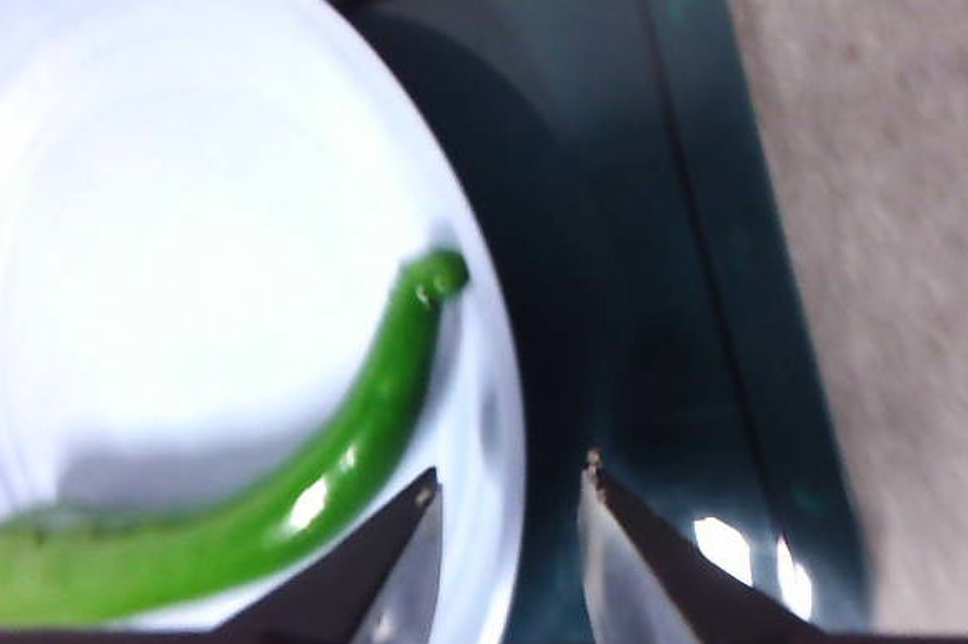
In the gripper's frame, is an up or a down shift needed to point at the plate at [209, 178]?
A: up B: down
A
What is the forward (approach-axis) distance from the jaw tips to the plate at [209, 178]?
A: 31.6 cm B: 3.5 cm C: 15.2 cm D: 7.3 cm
D
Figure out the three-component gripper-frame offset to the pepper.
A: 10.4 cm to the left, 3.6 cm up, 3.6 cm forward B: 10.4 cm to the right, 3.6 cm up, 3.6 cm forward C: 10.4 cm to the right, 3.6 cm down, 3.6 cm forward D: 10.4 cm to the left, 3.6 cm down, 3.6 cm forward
D
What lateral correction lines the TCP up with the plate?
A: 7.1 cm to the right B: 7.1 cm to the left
B
